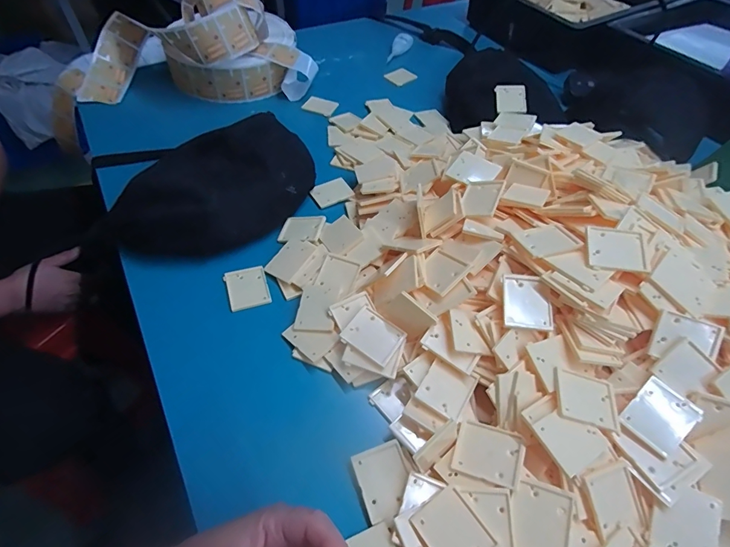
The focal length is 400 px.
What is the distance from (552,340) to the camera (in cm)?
34.7

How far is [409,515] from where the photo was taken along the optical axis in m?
0.291

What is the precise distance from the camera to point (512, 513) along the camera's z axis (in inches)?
11.22

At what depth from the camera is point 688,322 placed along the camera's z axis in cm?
33.4

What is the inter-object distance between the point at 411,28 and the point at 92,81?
60.0 cm

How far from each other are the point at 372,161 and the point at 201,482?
422 millimetres

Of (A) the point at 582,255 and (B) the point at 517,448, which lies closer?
(B) the point at 517,448

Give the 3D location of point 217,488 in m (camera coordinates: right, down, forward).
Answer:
(-0.117, 0.172, 0.317)

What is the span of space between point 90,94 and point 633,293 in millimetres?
772

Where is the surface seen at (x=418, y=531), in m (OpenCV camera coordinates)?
(0.038, 0.185, 0.285)

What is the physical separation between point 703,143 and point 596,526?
52.0 cm

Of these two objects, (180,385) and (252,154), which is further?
(252,154)

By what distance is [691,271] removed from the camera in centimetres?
34.7

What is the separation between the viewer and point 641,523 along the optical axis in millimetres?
289

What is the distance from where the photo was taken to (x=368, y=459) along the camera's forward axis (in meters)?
0.322

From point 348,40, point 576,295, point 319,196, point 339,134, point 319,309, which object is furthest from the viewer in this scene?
point 348,40

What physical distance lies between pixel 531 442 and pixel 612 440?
0.062 meters

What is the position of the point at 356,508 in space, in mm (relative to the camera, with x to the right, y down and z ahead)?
(-6, 178, 302)

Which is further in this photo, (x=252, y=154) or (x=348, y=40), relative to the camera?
(x=348, y=40)

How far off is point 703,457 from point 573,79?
0.624 m

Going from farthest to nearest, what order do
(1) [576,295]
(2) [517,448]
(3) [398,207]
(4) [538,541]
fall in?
(3) [398,207] > (1) [576,295] > (2) [517,448] > (4) [538,541]

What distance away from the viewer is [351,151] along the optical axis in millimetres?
590

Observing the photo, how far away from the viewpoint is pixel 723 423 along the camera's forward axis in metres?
0.309
